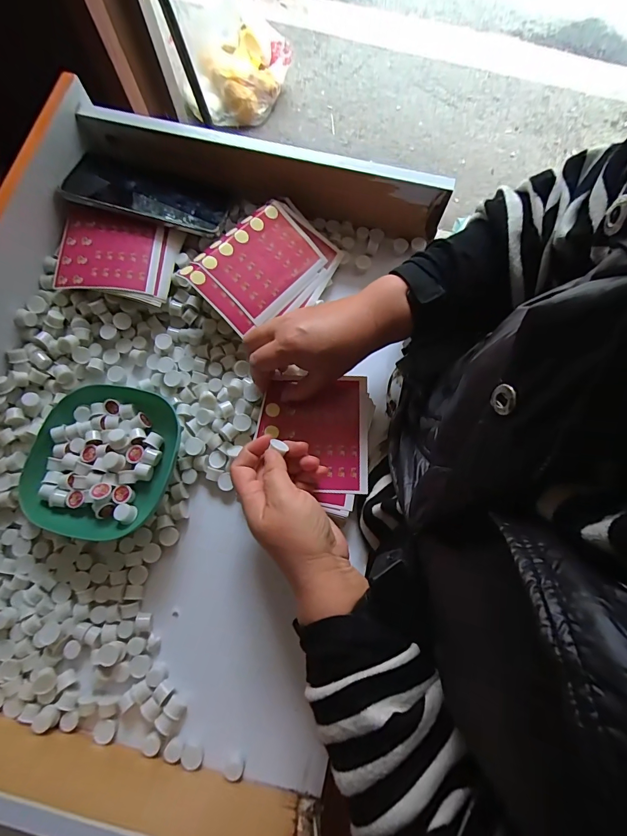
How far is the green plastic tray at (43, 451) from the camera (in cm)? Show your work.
Edges: (24, 463), (175, 463)
Actual span ≈ 13.9 cm
Span in the image = 175 − 24 = 151 px
Focal length ≈ 380 px
Depth = focal length × actual span ÷ span in the image = 380 × 13.9 ÷ 151 = 35.0 cm
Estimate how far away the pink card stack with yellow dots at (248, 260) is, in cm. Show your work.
Edges: (216, 311), (316, 230)
Actual span ≈ 13.5 cm
Span in the image = √((316 − 216)² + (311 − 230)²) = 129 px
Depth = focal length × actual span ÷ span in the image = 380 × 13.5 ÷ 129 = 39.8 cm
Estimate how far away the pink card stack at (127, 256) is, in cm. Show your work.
Edges: (59, 245), (173, 271)
Actual span ≈ 12.2 cm
Span in the image = √((173 − 59)² + (271 − 245)²) = 117 px
Depth = focal length × actual span ÷ span in the image = 380 × 12.2 ÷ 117 = 39.6 cm
